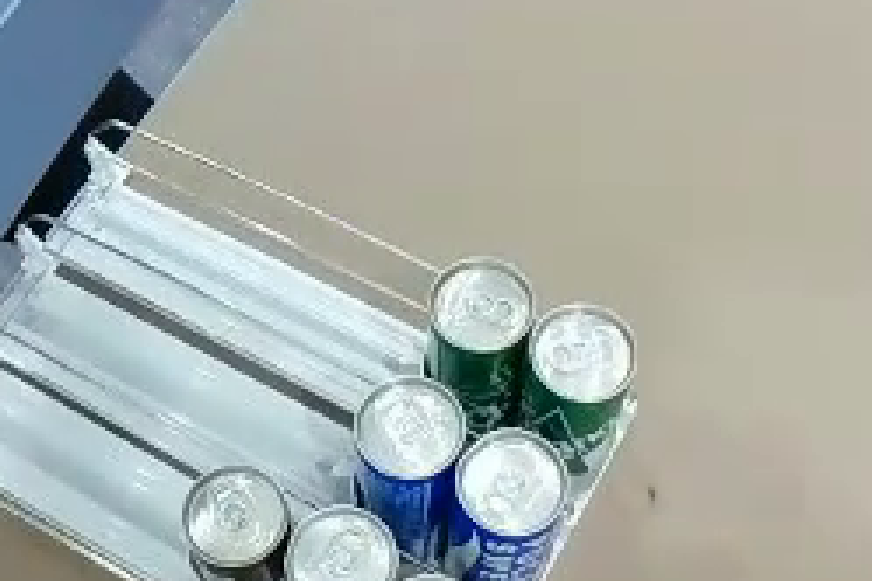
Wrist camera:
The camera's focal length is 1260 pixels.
- the blue Pocari Sweat can at pixel (411,414) grasp width (mm): 43
